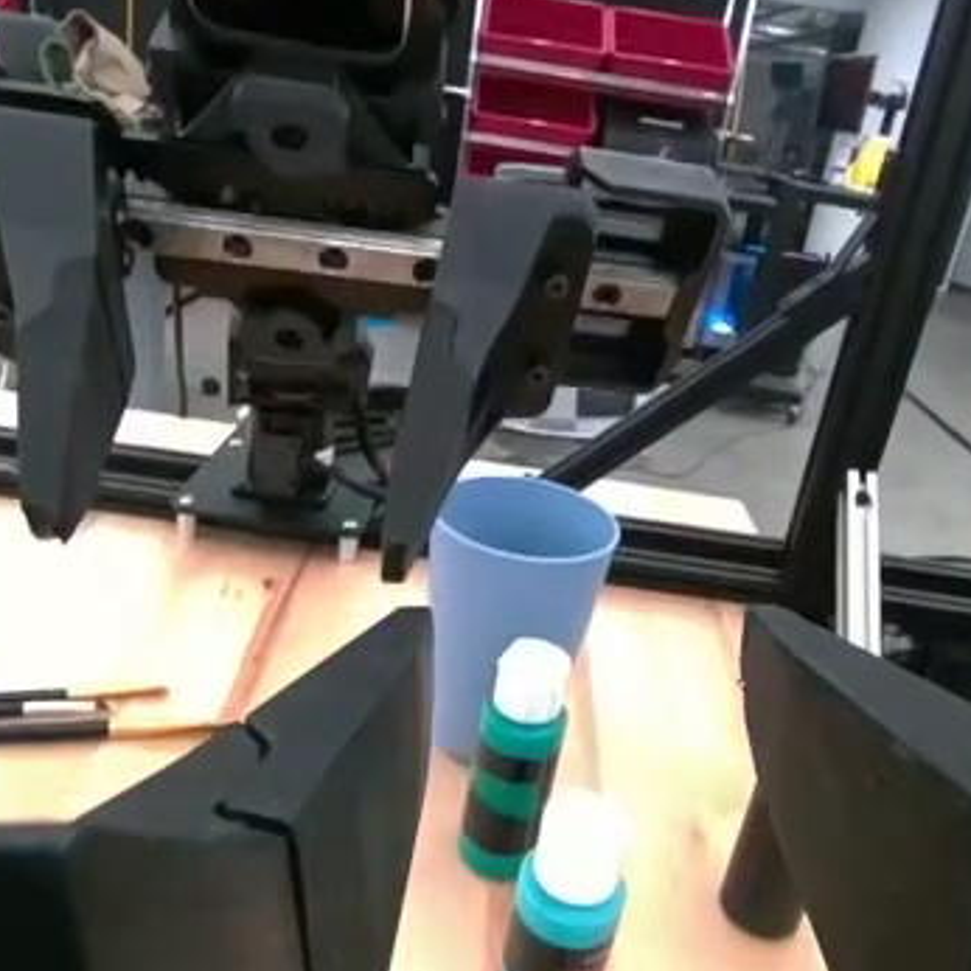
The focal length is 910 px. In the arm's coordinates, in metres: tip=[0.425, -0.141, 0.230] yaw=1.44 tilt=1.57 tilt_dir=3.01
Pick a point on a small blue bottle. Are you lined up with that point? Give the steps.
Small blue bottle: pixel (573, 885)
Where the gripper would land, going straight down: below the image
Error right in the image ≈ 0.035 m
Error up in the image ≈ 0.115 m
Image right, in the arm's axes = (cos(yaw), sin(yaw)) = (cos(1.44), sin(1.44)) = (0.130, 0.991)
Image up, in the arm's axes = (-sin(yaw), cos(yaw)) = (-0.991, 0.130)
Move = error right × image right + error up × image up = 0.035 × (0.130, 0.991) + 0.115 × (-0.991, 0.130) = (-0.109, 0.050) m
Target = tip + move = (0.425, -0.141) + (-0.109, 0.050) = (0.316, -0.091) m
Length of the move = √((-0.109)² + 0.050²) = 0.120 m
Lined up (within 0.02 m)? 0.120 ≥ 0.02, so no
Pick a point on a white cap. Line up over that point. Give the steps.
White cap: pixel (537, 660)
Where the gripper would land, going straight down: below the image
Error right in the image ≈ 0.023 m
Error up in the image ≈ 0.204 m
Image right, in the arm's axes = (cos(yaw), sin(yaw)) = (cos(1.44), sin(1.44)) = (0.130, 0.991)
Image up, in the arm's axes = (-sin(yaw), cos(yaw)) = (-0.991, 0.130)
Move = error right × image right + error up × image up = 0.023 × (0.130, 0.991) + 0.204 × (-0.991, 0.130) = (-0.199, 0.049) m
Target = tip + move = (0.425, -0.141) + (-0.199, 0.049) = (0.226, -0.092) m
Length of the move = √((-0.199)² + 0.049²) = 0.205 m
Lined up already (within 0.02 m)? 0.205 ≥ 0.02, so no
